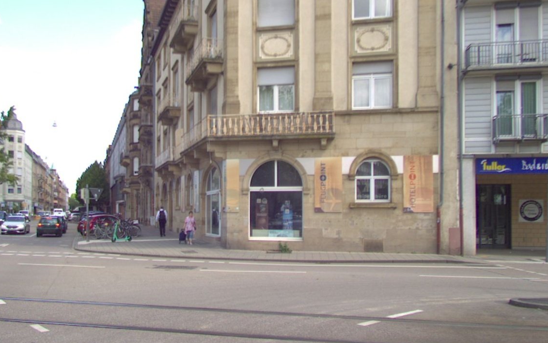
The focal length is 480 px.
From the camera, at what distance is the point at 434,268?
1812 centimetres

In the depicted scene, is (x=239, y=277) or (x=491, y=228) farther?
(x=491, y=228)

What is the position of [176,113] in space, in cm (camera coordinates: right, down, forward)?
(-633, -365, 3107)

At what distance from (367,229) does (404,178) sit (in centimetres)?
247

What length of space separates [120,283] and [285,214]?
396 inches

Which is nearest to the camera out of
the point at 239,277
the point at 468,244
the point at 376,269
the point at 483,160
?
the point at 239,277

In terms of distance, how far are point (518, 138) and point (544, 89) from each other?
2068 millimetres

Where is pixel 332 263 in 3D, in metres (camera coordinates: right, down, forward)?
(2.15, 3.38, 18.68)

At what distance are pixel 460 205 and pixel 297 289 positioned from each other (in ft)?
37.3

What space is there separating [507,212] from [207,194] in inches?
613

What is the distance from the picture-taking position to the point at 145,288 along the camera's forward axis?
35.0ft

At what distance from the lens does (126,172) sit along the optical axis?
211 feet

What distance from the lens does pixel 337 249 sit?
2019 centimetres

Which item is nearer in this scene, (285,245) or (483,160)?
(285,245)

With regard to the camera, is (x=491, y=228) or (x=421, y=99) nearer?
(x=421, y=99)

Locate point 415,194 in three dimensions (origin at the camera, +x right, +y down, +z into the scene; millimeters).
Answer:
(5485, 915, 20247)

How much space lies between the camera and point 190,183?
2849cm

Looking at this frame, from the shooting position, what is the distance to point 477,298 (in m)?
10.6

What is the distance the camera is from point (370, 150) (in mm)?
20469

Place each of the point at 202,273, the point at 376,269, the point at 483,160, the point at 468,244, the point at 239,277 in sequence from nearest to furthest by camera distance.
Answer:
1. the point at 239,277
2. the point at 202,273
3. the point at 376,269
4. the point at 468,244
5. the point at 483,160

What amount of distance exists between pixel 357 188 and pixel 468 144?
449 cm

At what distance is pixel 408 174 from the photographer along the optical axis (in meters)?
20.3

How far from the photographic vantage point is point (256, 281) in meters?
12.7
